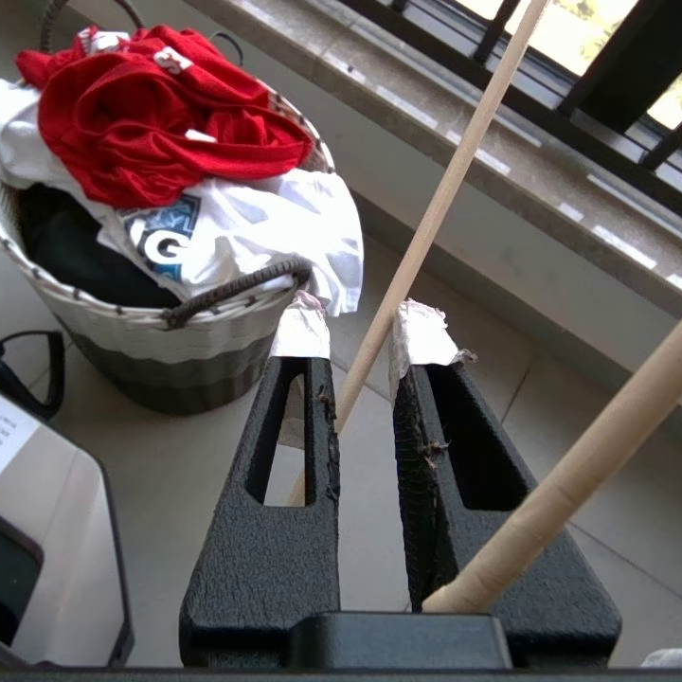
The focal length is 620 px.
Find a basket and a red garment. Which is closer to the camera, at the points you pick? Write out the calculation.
Basket: pixel (180, 356), depth ≈ 65.2 cm
Red garment: pixel (126, 102), depth ≈ 57.2 cm
Compare the depths: 57.2 < 65.2
Answer: red garment
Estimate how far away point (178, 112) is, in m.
0.600
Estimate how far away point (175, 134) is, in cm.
60.6
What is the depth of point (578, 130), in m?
0.782
